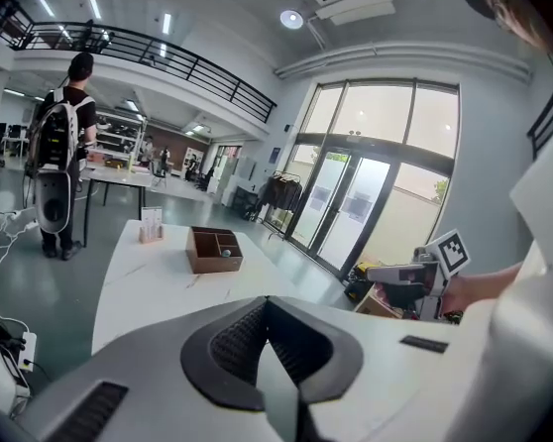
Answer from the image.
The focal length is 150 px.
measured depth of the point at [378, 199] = 7.9 ft.
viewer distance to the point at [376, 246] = 7.8 ft.
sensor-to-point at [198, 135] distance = 16.3 ft.
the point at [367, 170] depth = 8.6 ft.
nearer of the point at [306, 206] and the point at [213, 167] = The point at [306, 206].
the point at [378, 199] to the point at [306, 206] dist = 5.0 ft.
